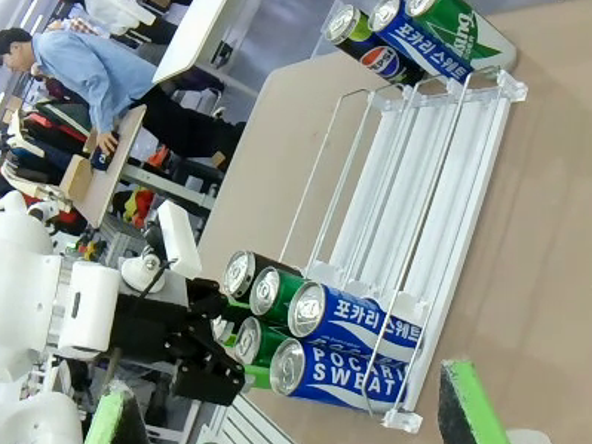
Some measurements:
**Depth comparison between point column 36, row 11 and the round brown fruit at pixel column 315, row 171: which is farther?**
I can't find the round brown fruit in this picture.

**Compare the depth of point column 485, row 306 and the rack at pixel column 425, row 155; which is closer to the camera?**
Point column 485, row 306 is closer.

